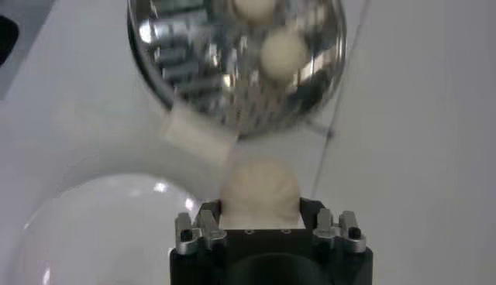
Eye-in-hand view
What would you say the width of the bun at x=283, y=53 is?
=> 6.9 cm, roughly.
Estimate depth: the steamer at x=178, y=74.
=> Its depth is about 34.3 cm.
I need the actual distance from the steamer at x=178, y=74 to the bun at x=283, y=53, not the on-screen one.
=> Close to 14.7 cm.
